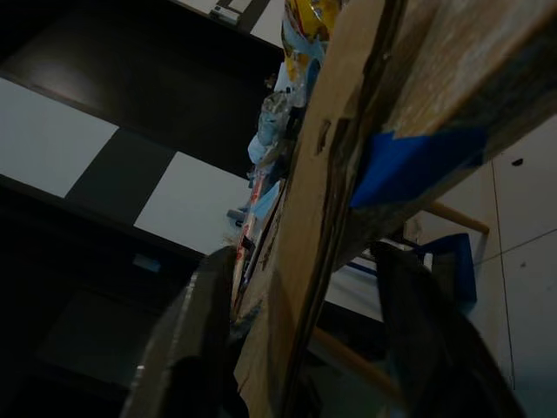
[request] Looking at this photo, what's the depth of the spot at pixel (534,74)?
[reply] Roughly 8.3 centimeters from the viewpoint.
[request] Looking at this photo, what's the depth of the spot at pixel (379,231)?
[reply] Roughly 9.1 centimeters from the viewpoint.
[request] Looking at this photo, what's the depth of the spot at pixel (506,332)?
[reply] Roughly 84.7 centimeters from the viewpoint.
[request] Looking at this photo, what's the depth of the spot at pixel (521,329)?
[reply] Roughly 82.4 centimeters from the viewpoint.
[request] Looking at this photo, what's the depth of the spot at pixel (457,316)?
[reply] Roughly 7.5 centimeters from the viewpoint.
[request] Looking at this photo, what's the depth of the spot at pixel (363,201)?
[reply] Roughly 7.8 centimeters from the viewpoint.
